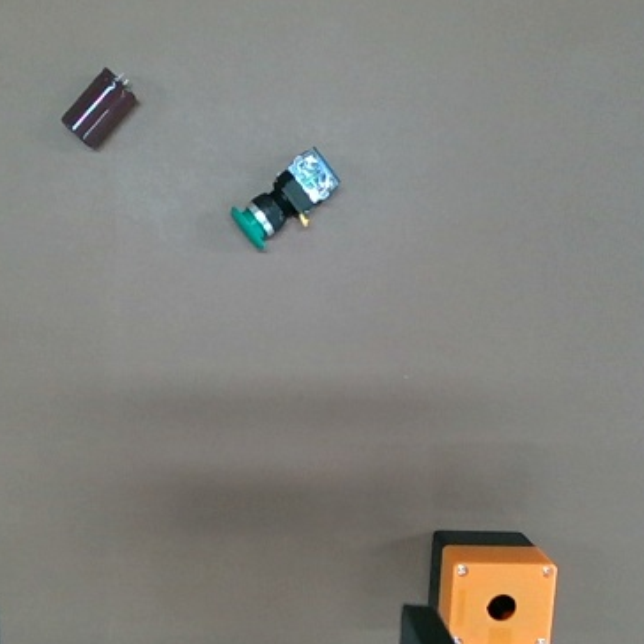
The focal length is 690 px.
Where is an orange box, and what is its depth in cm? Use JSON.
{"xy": [490, 579], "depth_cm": 51.1}
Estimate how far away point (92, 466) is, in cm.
56.3
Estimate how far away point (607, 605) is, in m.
0.58
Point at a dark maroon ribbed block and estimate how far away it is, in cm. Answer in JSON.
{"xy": [107, 101], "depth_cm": 49.6}
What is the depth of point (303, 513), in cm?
56.7
